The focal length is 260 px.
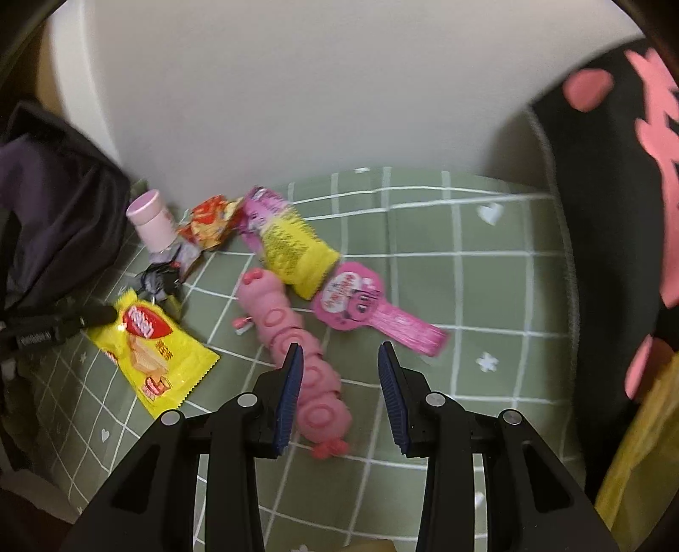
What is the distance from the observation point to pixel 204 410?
15.5cm

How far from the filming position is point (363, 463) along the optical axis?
0.131 meters

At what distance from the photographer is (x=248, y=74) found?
0.165 meters

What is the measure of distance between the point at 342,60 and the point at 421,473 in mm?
292

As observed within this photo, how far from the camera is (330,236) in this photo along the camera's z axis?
0.222 meters

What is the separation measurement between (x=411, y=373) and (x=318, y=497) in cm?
10.4

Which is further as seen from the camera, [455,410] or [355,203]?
[355,203]

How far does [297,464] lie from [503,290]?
16.7cm

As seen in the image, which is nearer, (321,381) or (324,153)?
(321,381)

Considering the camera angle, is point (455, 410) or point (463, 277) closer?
point (455, 410)

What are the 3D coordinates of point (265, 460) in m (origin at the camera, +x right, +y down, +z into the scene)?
(-0.047, 0.110, 0.133)

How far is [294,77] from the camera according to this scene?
0.165m

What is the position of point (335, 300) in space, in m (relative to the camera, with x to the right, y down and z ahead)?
(-0.004, 0.010, 0.186)

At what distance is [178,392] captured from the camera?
0.519 feet

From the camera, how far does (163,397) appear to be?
0.153 m

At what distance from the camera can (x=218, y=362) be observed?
0.589 ft

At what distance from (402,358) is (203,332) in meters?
0.160

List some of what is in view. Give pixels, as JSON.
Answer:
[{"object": "pink toy", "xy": [297, 340]}]
